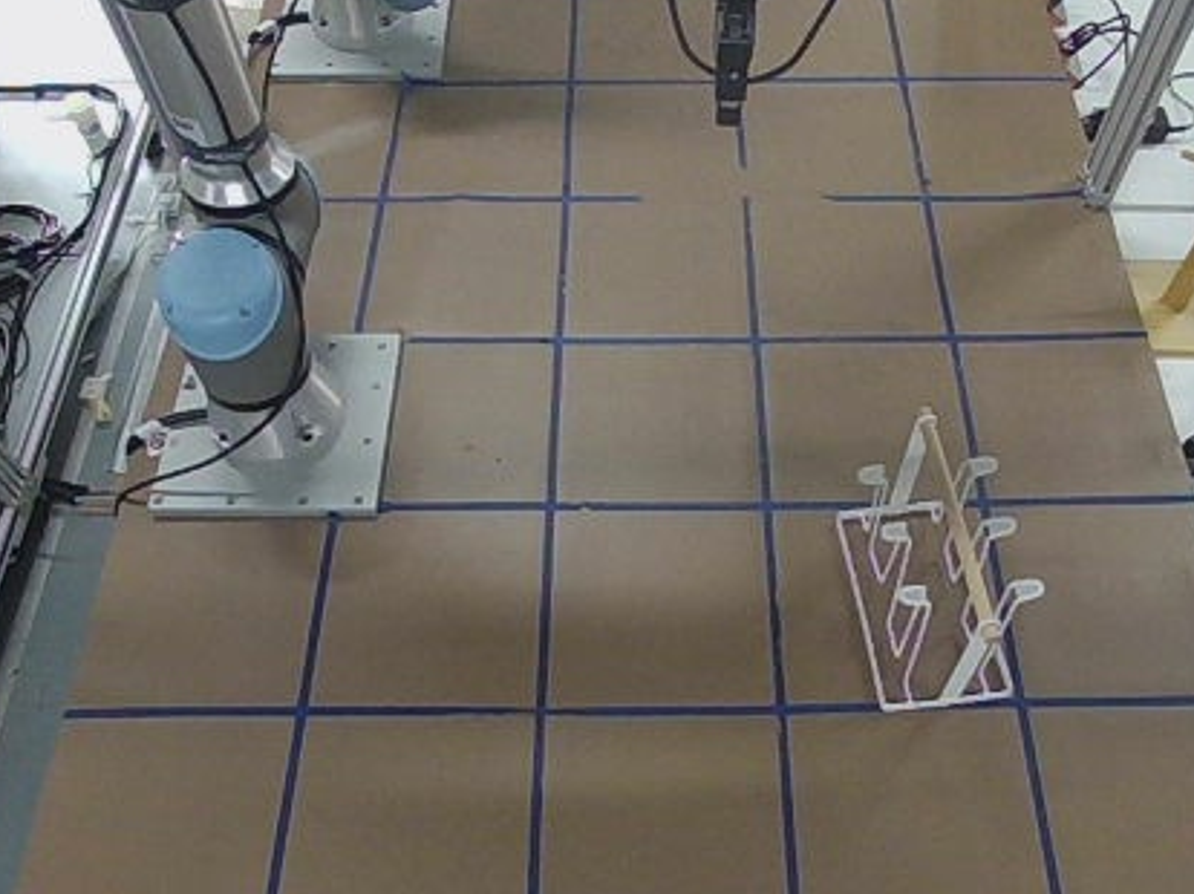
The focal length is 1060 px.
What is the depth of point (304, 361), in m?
1.13
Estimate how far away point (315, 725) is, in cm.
105.6
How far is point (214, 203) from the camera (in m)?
1.06
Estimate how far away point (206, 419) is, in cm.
119.2
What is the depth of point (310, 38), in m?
1.56
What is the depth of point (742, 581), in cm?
113.1
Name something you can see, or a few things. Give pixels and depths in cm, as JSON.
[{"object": "wooden mug tree stand", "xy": [1181, 307], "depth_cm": 139.7}, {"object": "white wire rack", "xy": [935, 607], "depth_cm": 111.0}]
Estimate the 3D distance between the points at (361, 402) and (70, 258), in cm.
146.6
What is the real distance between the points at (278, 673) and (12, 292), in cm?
160.0
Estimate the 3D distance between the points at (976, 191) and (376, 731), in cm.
103.2
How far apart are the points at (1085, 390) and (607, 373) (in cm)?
56.5
